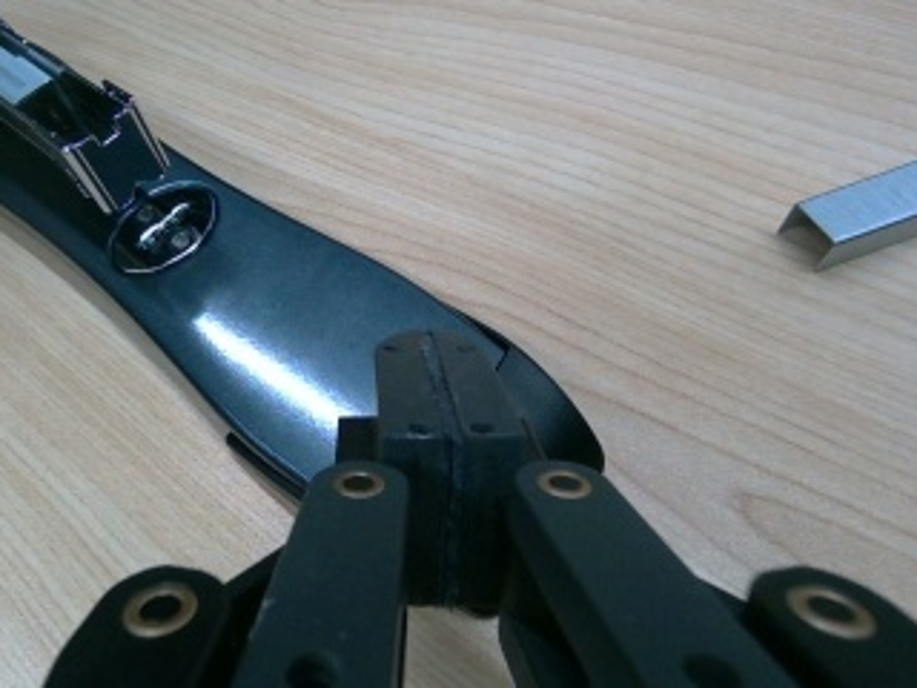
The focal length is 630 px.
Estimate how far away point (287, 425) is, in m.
0.121
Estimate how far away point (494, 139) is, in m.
0.169
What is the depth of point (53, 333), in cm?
15.7
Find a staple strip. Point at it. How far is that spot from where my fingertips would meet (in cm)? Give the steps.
Where the fingertips would meet: pixel (420, 380), depth ≈ 11.2 cm
Staple strip: pixel (884, 207), depth ≈ 12.9 cm
Ahead = object depth − fingertip depth = 12.9 − 11.2 = 1.7 cm
Right of the fingertips ≈ 9.8 cm
Down from the fingertips ≈ -3.5 cm
Distance = √(ahead² + right² + down²) = √(1.7² + 9.8² + (-3.5)²) = 10.5 cm
